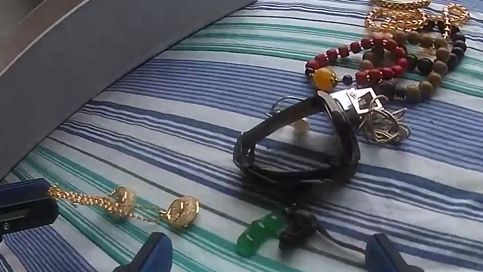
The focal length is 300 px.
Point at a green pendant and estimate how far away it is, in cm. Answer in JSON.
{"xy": [265, 228], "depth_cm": 15.3}
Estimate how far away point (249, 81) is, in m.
0.223
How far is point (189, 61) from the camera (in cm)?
26.1
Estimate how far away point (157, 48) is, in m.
0.288
